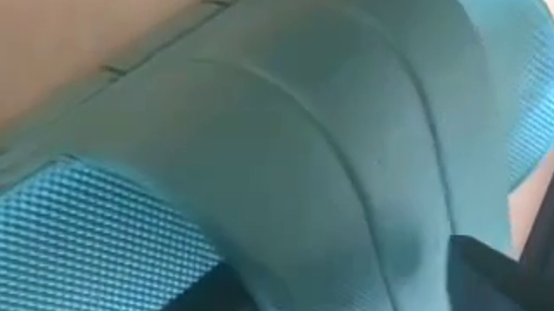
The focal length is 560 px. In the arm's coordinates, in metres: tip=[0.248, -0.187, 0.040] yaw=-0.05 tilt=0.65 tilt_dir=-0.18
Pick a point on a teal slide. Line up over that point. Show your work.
Teal slide: at (333, 190)
Going straight down, the gripper lands at: (353, 267)
Gap right in the image ≈ -0.006 m
Gap up in the image ≈ 0.019 m
Image right, in the arm's axes = (cos(yaw), sin(yaw)) = (cos(-0.05), sin(-0.05)) = (0.999, -0.050)
Image up, in the arm's axes = (-sin(yaw), cos(yaw)) = (0.050, 0.999)
Move = gap right · image right + gap up · image up = -0.006 · (0.999, -0.050) + 0.019 · (0.050, 0.999) = (-0.005, 0.019) m
Goal = tip + move = (0.248, -0.187) + (-0.005, 0.019) = (0.243, -0.168) m
Length of the move = √((-0.005)² + 0.019²) = 0.01965 m
Lined up before moving (within 0.02 m)? 0.01965 < 0.02, so yes
